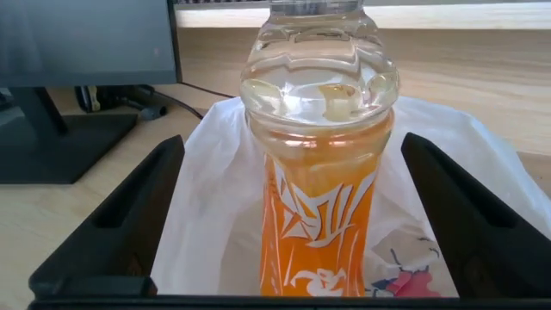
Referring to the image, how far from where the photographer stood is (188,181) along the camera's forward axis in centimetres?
17.2

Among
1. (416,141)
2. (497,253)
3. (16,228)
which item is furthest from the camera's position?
(16,228)

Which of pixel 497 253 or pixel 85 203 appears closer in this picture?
pixel 497 253

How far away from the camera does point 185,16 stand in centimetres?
33.3

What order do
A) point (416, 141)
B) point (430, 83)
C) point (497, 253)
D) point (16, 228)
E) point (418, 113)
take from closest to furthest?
point (497, 253) → point (416, 141) → point (418, 113) → point (16, 228) → point (430, 83)

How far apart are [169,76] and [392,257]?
311mm

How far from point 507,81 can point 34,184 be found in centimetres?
59.9

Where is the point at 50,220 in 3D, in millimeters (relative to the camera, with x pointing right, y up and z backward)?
(-245, -70, -307)

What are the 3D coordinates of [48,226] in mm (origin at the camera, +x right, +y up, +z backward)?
(-241, -75, -300)

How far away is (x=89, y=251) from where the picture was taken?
6.9 centimetres

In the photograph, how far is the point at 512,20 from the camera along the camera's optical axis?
0.21 m

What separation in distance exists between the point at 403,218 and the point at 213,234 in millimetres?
166

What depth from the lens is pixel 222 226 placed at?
0.702 ft

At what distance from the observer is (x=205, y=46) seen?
0.43m

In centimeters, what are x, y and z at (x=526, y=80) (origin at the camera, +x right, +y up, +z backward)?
(29.2, 8.7, -32.5)

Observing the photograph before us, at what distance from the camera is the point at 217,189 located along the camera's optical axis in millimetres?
199

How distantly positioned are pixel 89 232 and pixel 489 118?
439mm

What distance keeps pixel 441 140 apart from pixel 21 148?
0.54m

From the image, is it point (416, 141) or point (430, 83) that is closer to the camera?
point (416, 141)

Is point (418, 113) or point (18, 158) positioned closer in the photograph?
point (418, 113)

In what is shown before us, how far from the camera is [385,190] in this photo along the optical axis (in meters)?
0.23

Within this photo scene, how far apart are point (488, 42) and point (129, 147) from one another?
0.49 metres

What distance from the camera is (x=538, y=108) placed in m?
0.34
